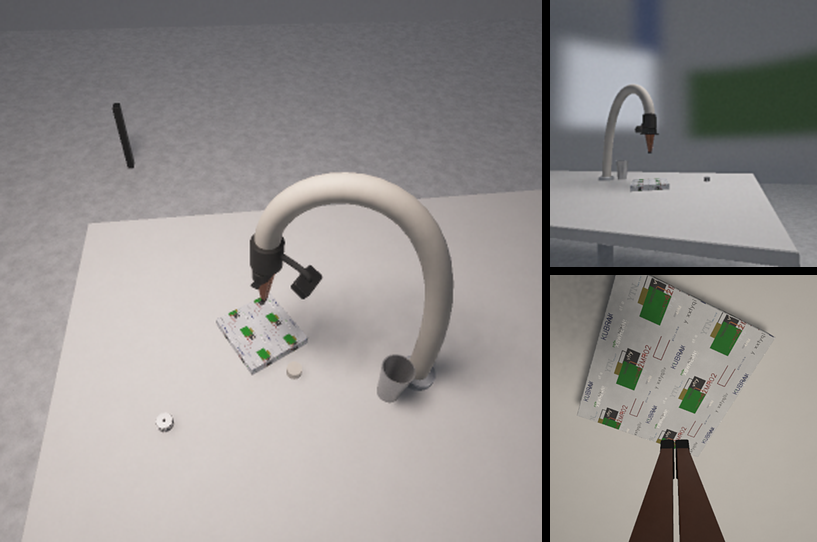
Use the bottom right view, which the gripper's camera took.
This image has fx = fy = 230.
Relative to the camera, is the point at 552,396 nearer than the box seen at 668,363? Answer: no
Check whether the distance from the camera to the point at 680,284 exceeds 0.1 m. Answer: yes
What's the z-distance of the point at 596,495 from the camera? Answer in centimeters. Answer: 40
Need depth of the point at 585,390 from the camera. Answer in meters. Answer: 0.27
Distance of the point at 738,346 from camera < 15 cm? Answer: no
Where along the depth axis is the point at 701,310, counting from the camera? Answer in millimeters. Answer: 237
